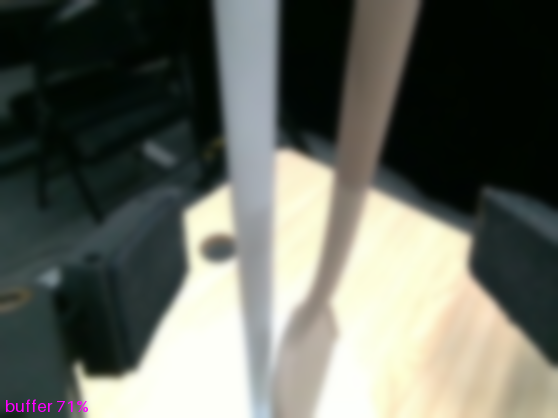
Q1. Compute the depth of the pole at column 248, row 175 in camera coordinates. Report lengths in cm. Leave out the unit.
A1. 14.9

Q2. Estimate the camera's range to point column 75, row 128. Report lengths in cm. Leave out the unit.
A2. 106.9

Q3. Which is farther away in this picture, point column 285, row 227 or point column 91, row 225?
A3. point column 91, row 225

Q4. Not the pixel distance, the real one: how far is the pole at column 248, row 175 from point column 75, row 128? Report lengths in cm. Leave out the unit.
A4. 108.9

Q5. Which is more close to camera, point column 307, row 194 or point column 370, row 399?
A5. point column 370, row 399

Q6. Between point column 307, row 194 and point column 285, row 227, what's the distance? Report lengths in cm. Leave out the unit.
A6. 8.4

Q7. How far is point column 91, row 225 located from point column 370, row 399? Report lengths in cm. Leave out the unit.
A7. 129.1

